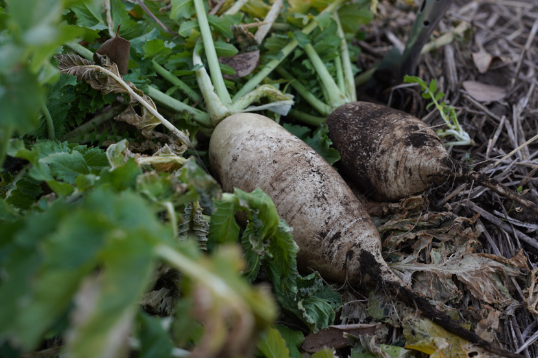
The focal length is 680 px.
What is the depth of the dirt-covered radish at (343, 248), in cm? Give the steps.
Opposite edges: (251, 113), (482, 348)
Actual span: about 29.6 cm
Span in pixels = sqrt((482 - 251)^2 + (348 - 113)^2) = 330 px
Distance from the camera = focal length * actual span / span in pixels = 680 * 29.6 / 330 = 61.0 cm
